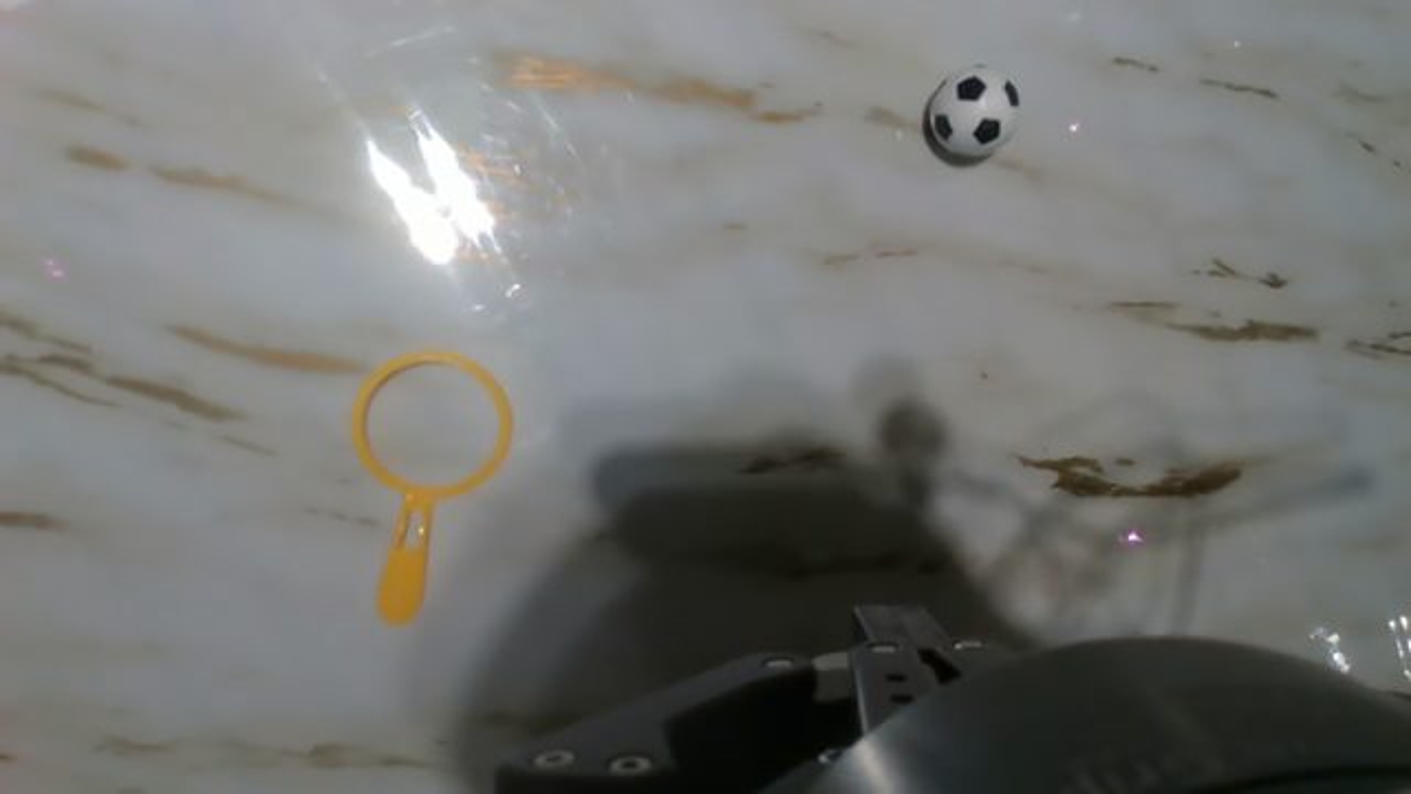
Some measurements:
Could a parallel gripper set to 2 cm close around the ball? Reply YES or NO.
NO
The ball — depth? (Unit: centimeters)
39.6
